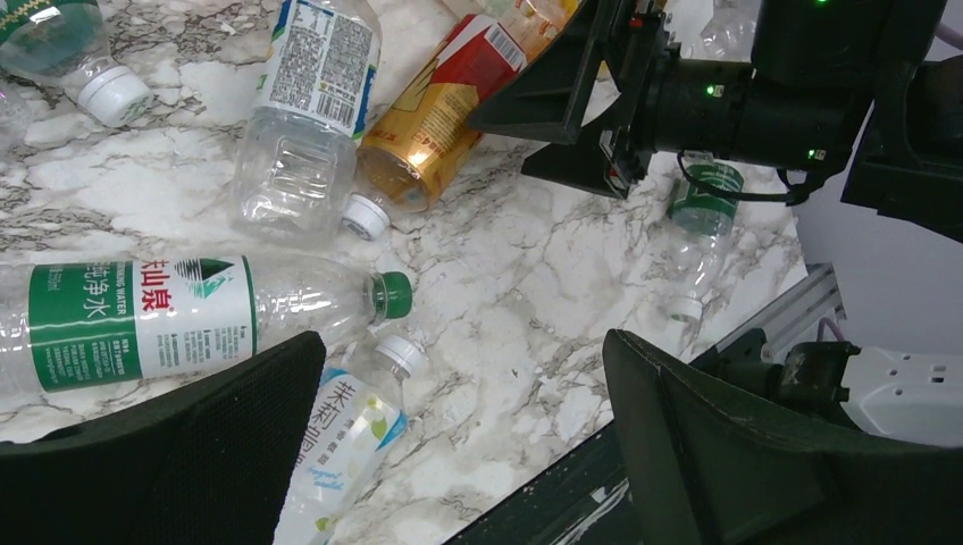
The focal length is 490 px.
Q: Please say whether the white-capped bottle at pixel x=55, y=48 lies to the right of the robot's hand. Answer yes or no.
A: no
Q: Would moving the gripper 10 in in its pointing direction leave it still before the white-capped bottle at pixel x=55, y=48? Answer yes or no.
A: no
